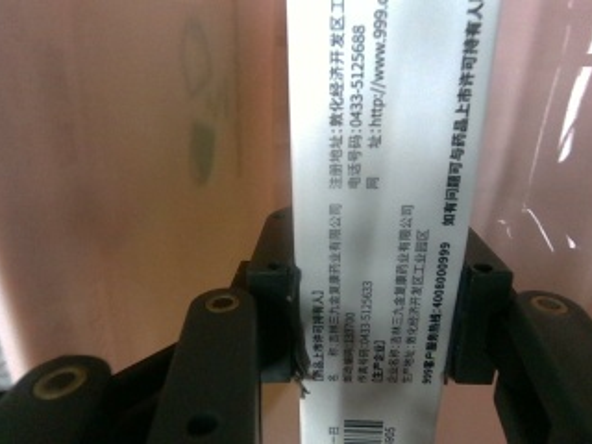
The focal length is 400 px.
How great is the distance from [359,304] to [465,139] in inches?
1.40

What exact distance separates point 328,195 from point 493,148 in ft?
0.370

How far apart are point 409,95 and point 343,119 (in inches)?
0.42

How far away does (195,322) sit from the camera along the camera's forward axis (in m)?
0.068

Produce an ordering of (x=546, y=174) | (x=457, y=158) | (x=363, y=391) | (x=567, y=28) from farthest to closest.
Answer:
(x=546, y=174)
(x=567, y=28)
(x=363, y=391)
(x=457, y=158)

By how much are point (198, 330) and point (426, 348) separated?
0.148 ft

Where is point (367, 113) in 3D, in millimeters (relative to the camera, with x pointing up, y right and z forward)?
(17, 11, 62)

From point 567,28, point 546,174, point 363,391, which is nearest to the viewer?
point 363,391

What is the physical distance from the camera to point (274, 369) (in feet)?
0.271

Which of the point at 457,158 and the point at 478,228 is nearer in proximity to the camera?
the point at 457,158

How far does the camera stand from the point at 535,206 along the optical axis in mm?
158

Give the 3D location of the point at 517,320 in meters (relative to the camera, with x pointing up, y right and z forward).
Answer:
(-0.018, 0.039, 0.069)

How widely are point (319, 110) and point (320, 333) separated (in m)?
0.044

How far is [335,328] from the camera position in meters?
0.080

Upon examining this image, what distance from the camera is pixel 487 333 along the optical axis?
0.077 m

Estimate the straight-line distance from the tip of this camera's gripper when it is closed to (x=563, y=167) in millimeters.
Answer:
100

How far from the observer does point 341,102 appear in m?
0.062

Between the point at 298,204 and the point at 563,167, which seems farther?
the point at 563,167

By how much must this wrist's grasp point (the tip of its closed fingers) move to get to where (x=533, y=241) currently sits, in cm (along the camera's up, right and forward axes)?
(-0.2, 8.5, 5.2)

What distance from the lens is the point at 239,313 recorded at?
70 mm

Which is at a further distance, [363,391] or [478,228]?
[478,228]

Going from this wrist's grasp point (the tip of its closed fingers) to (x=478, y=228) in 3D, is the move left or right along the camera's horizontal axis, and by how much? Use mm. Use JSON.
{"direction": "right", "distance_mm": 61}

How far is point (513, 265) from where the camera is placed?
0.555 feet

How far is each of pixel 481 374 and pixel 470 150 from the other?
0.048 m

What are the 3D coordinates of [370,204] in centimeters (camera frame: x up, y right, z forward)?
(0.3, 1.3, 6.8)

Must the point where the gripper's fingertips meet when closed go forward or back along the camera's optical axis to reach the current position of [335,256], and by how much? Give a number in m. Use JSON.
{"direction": "back", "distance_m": 0.038}

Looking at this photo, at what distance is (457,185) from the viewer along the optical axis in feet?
0.216
